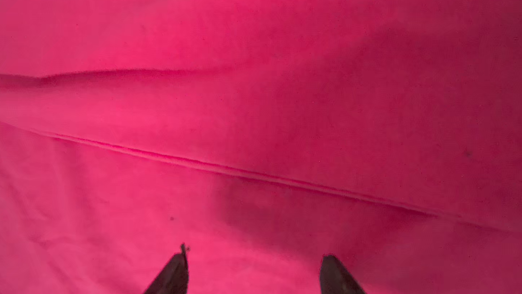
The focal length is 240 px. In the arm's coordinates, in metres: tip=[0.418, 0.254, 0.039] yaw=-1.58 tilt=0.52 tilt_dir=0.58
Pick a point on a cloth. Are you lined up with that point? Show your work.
Cloth: pixel (275, 88)
Spot straight below the gripper: (260, 241)
Offset right in the picture ≈ 0.008 m
Offset up in the picture ≈ 0.065 m
Picture right, in the arm's axes = (cos(yaw), sin(yaw)) = (cos(-1.58), sin(-1.58)) = (-0.009, -1.000)
Picture up, in the arm's axes = (-sin(yaw), cos(yaw)) = (1.000, -0.009)
Move = offset right × picture right + offset up × picture up = 0.008 × (-0.009, -1.000) + 0.065 × (1.000, -0.009) = (0.065, -0.009) m
New position = tip + move = (0.418, 0.254) + (0.065, -0.009) = (0.483, 0.245) m
Length of the move = √(0.065² + (-0.009)²) = 0.066 m
Lined up (within 0.02 m)? 0.066 ≥ 0.02, so no
